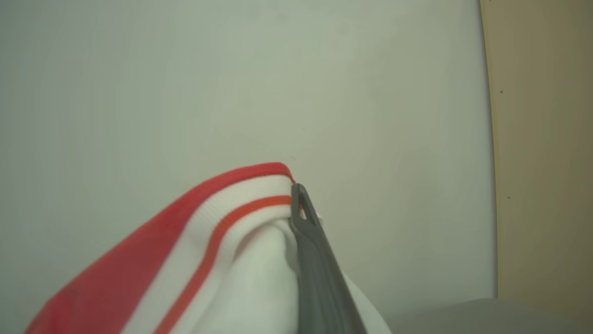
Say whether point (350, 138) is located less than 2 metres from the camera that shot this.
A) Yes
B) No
A
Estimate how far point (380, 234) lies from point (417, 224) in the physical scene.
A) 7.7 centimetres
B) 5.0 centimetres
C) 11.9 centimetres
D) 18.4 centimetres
D
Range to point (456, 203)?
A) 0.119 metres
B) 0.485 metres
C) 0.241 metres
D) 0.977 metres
D
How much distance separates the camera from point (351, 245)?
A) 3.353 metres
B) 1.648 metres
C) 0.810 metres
C
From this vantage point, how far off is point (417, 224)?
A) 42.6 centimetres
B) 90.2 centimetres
B
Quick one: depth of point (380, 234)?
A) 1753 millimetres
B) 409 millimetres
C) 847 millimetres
C
